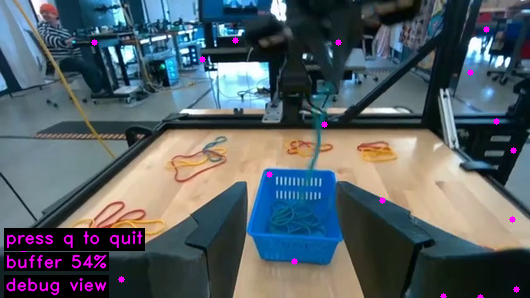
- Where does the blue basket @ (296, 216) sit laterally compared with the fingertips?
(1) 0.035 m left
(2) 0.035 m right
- 2
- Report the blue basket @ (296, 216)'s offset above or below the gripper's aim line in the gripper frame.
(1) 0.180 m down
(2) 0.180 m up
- 1
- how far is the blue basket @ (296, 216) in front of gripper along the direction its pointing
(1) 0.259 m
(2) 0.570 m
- 1
